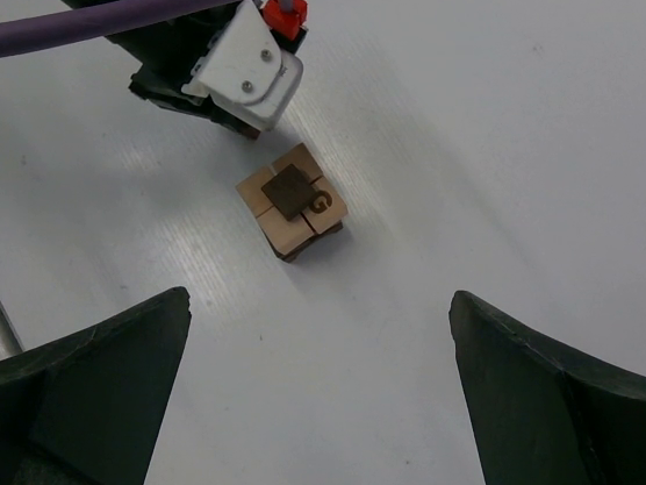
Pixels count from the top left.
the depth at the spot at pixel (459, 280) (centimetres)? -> 39.7 centimeters.
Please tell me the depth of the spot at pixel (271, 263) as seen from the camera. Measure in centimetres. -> 41.5 centimeters.
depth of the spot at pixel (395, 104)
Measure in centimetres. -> 42.2 centimeters.
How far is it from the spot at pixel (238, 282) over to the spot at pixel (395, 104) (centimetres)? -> 21.8 centimeters.
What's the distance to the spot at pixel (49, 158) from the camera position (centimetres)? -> 44.8 centimeters.
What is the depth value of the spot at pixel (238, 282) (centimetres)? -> 41.5 centimeters.
